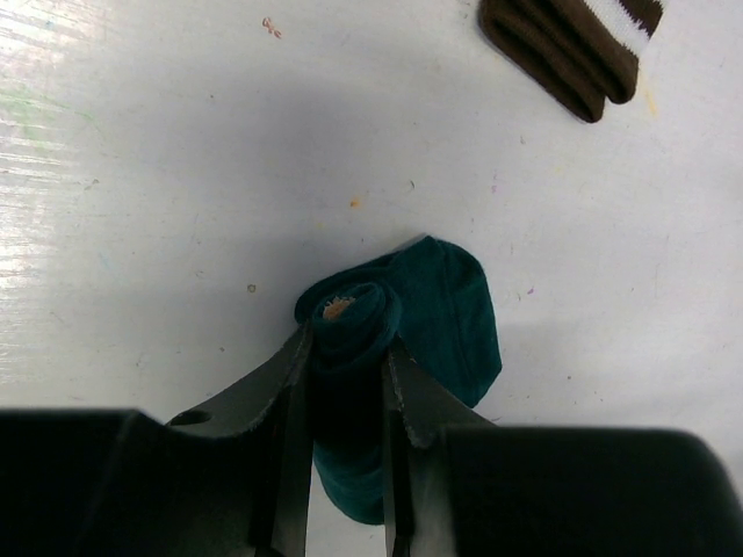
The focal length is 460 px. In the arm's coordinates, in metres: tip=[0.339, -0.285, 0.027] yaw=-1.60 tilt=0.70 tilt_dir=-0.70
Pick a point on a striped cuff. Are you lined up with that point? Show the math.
Striped cuff: at (578, 46)
Spot straight below the gripper: (351, 335)
Error right in the picture ~ 0.086 m
Error up in the picture ~ 0.092 m
Picture right, in the arm's axes = (cos(yaw), sin(yaw)) = (cos(-1.60), sin(-1.60)) = (-0.029, -1.000)
Picture up, in the arm's axes = (-sin(yaw), cos(yaw)) = (1.000, -0.029)
Move = error right * picture right + error up * picture up = 0.086 * (-0.029, -1.000) + 0.092 * (1.000, -0.029) = (0.090, -0.089) m
Target = tip + move = (0.339, -0.285) + (0.090, -0.089) = (0.429, -0.374) m
Length of the move = sqrt(0.090**2 + (-0.089)**2) = 0.127 m
Lined up (within 0.02 m)? 0.127 >= 0.02, so no
